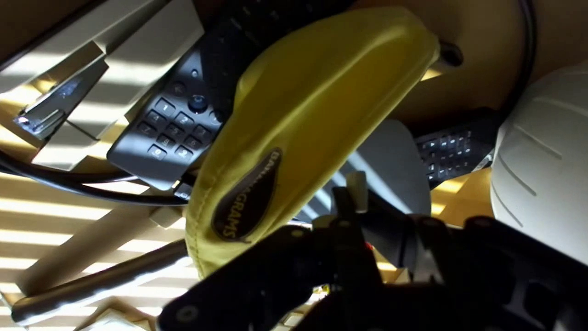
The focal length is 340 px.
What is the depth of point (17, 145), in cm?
21.5
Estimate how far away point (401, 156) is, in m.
0.224
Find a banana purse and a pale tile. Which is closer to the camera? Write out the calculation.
Banana purse: pixel (316, 115), depth ~ 18.2 cm
Pale tile: pixel (357, 187), depth ~ 15.7 cm
Comparison: 15.7 < 18.2
Answer: pale tile
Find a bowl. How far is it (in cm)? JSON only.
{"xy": [546, 151], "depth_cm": 22.5}
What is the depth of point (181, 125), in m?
0.210
